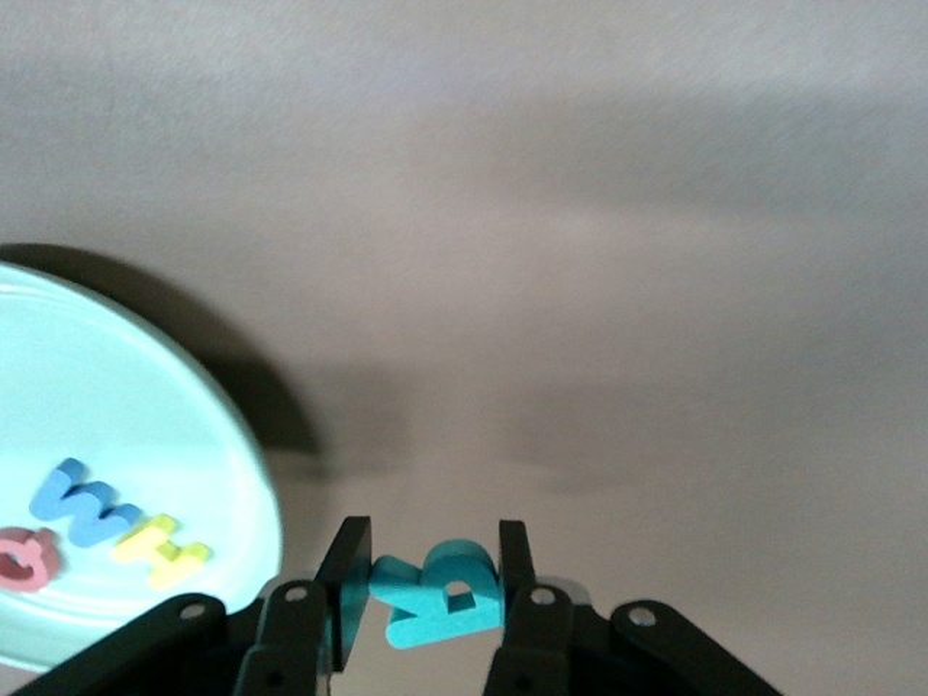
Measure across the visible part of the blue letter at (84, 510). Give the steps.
Actual size ~ 3.7 cm
Opposite edges: (45, 479), (116, 535)
Apparent size = sqrt((116 - 45)**2 + (535 - 479)**2) = 90 px
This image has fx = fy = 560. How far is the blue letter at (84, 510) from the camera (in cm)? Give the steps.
Distance = focal length * actual size / apparent size = 560 * 3.7 / 90 = 23.0 cm
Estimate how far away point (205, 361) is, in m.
0.216
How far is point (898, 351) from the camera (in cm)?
20.8
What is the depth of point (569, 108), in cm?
17.6
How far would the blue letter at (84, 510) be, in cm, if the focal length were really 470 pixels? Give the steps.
Distance = focal length * actual size / apparent size = 470 * 3.7 / 90 = 19.3 cm
